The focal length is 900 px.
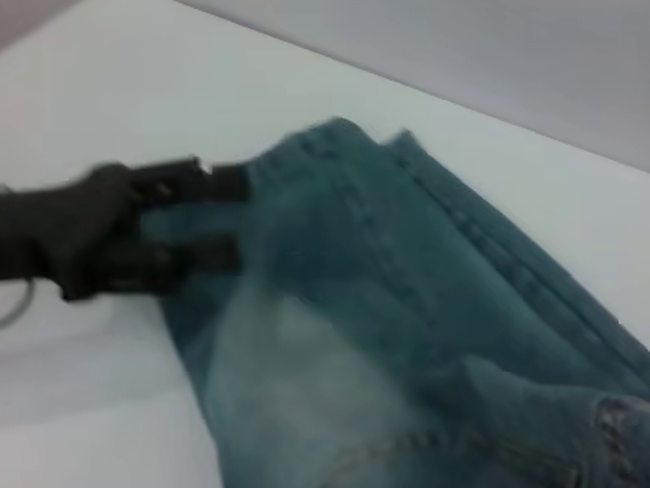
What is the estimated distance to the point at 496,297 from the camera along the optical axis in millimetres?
465

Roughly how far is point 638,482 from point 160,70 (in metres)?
0.53

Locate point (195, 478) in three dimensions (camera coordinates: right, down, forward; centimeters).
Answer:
(-6.5, 11.8, 46.3)

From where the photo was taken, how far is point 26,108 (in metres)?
0.79

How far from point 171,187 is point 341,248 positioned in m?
0.10

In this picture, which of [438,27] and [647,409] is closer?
[647,409]

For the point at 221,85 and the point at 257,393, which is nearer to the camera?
the point at 257,393

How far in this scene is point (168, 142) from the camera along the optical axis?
2.245 feet

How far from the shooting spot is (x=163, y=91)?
0.74 m

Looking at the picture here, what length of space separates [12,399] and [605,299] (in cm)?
34.2

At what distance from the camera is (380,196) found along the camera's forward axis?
540mm

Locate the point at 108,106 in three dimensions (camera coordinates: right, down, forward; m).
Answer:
(-0.178, -0.113, 0.747)

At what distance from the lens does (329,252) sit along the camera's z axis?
0.52m

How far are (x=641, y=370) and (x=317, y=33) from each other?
0.37 metres

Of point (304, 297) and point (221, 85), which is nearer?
point (304, 297)

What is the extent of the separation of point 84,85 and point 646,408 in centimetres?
56.5

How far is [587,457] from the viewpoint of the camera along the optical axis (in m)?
0.38

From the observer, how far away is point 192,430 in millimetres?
485

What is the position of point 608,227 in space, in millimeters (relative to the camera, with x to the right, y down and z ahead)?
(155, -9, 492)

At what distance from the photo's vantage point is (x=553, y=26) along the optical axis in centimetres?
47.2

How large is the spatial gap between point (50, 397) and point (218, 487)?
13.6 cm
